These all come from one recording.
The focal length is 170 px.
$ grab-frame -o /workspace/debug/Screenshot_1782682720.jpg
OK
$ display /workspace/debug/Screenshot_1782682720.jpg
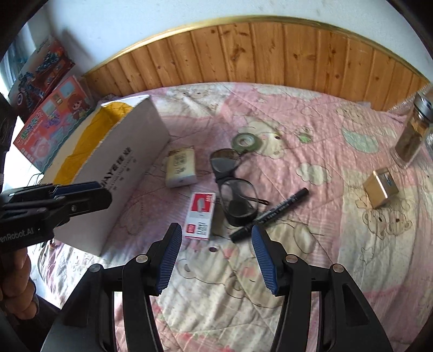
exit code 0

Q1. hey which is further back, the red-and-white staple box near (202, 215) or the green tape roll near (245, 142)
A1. the green tape roll

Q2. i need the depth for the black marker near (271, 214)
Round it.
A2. 22 cm

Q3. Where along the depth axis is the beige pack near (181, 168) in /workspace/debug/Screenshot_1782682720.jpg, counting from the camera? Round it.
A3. 27 cm

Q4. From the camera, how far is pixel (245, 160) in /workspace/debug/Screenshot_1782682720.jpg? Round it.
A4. 29 cm

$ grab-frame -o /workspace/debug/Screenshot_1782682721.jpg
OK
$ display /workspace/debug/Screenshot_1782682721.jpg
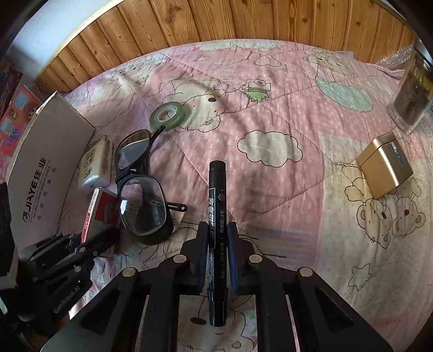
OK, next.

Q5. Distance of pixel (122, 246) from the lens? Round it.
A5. 15 cm

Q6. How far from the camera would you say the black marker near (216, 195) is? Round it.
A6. 12 cm

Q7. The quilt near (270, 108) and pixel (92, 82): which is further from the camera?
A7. pixel (92, 82)

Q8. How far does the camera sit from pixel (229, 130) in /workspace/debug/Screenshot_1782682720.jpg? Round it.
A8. 34 cm

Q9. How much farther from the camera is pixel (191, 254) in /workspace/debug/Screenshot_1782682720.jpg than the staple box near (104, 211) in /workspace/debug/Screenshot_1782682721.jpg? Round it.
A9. 8 cm

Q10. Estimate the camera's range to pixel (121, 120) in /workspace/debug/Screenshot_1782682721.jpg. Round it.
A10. 23 cm

